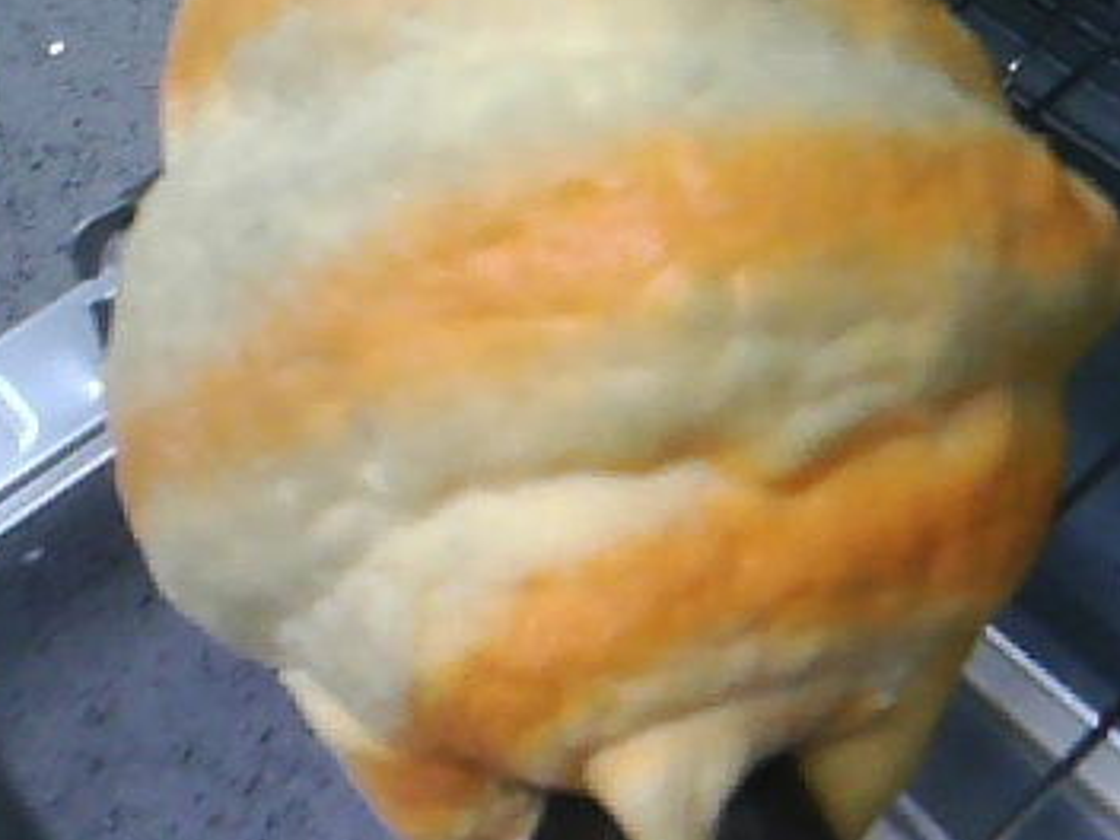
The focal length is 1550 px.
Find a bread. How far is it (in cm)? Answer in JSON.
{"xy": [615, 294], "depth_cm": 9.9}
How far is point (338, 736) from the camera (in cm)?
11.2
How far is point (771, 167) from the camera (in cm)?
10.2
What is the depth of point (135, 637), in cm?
28.0
